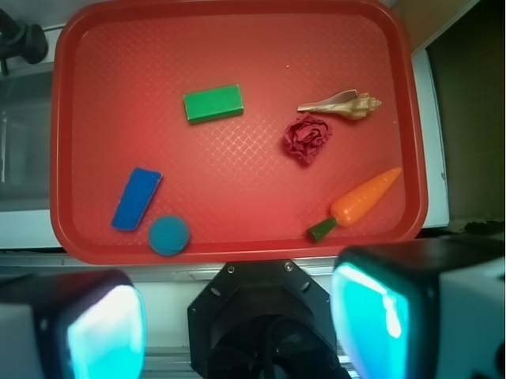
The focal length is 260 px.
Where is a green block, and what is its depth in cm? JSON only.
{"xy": [212, 103], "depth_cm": 28.2}
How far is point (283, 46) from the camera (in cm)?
29.8
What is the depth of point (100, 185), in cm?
28.3
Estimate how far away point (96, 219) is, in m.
0.281
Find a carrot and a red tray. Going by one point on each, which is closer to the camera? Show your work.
Carrot: at (360, 204), depth ≈ 27.0 cm
Red tray: at (238, 32), depth ≈ 29.7 cm
Depths: 27.0 < 29.7
Closer: carrot
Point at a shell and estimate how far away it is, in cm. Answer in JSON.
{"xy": [341, 103], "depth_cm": 28.4}
